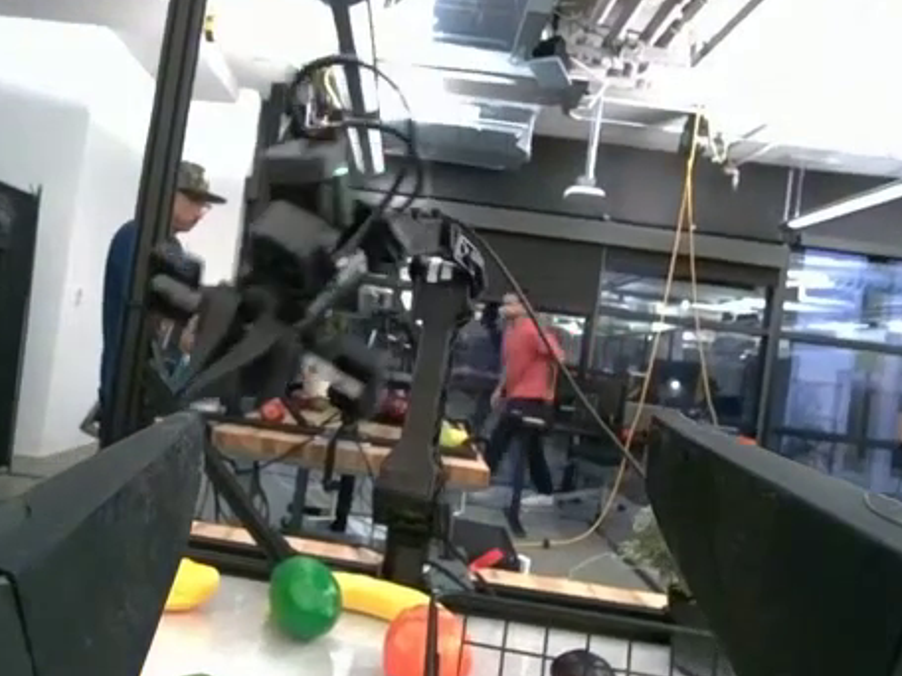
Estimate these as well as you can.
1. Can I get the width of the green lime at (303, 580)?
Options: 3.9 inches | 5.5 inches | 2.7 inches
2.7 inches
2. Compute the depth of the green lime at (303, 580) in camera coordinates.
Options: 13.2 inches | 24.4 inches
24.4 inches
